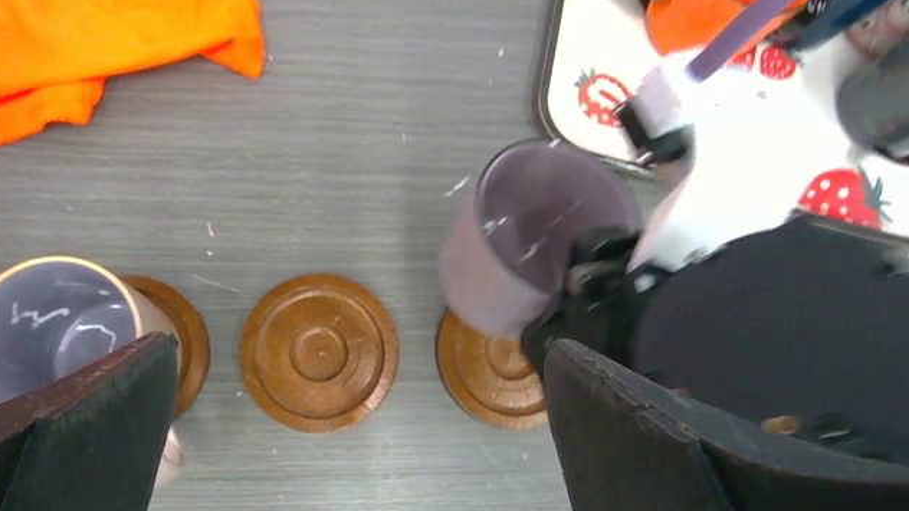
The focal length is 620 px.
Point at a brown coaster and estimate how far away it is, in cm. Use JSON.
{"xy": [321, 340], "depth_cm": 43.2}
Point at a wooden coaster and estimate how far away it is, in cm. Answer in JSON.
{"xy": [180, 314], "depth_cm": 42.2}
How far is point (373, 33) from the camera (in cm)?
49.5
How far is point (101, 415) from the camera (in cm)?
10.8
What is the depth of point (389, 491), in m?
0.423
